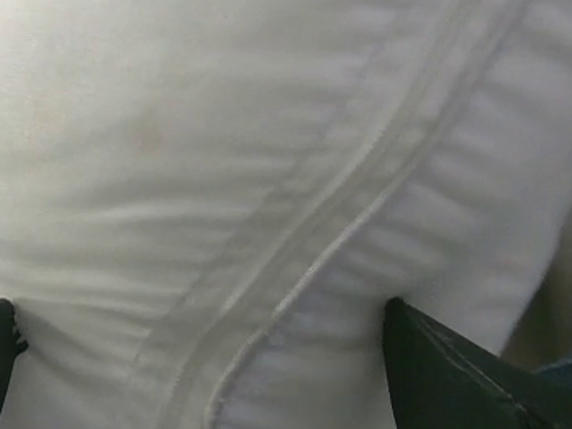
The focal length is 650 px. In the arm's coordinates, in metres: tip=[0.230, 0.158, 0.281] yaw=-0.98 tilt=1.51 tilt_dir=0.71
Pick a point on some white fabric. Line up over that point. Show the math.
White fabric: at (230, 97)
Where the gripper would land: (196, 314)
Offset right in the picture ≈ 0.035 m
Offset up in the picture ≈ 0.033 m
Picture right, in the arm's axes = (cos(yaw), sin(yaw)) = (cos(-0.98), sin(-0.98)) = (0.557, -0.830)
Picture up, in the arm's axes = (-sin(yaw), cos(yaw)) = (0.830, 0.557)
Move = offset right × picture right + offset up × picture up = 0.035 × (0.557, -0.830) + 0.033 × (0.830, 0.557) = (0.047, -0.011) m
New position = tip + move = (0.230, 0.158) + (0.047, -0.011) = (0.277, 0.147) m
Length of the move = √(0.047² + (-0.011)²) = 0.048 m
Lined up to begin with (within 0.02 m)? 0.048 ≥ 0.02, so no
